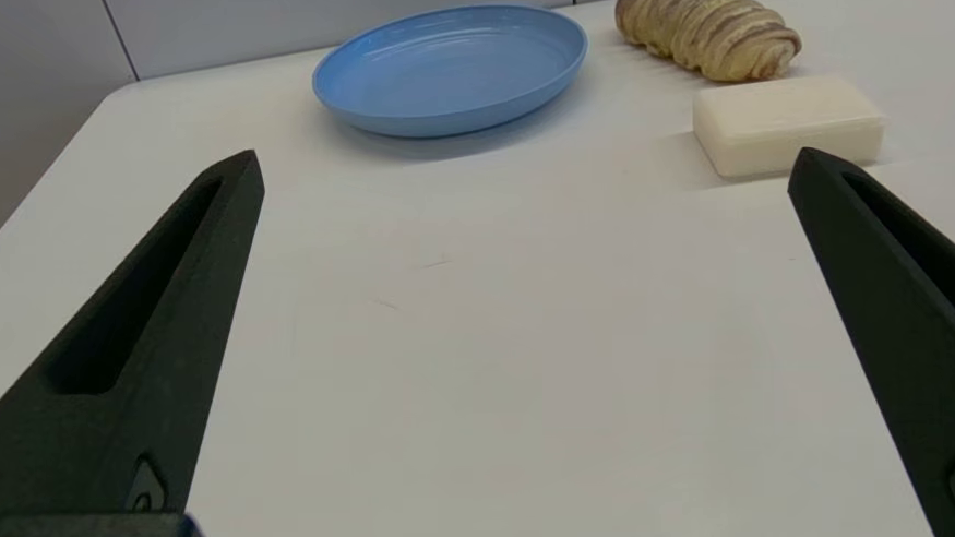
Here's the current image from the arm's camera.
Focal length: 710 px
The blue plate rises 1.1 inches from the work surface.
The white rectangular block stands 1.1 inches high.
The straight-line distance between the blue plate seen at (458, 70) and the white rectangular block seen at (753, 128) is 9.8 inches.
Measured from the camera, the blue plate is 21.6 inches away.
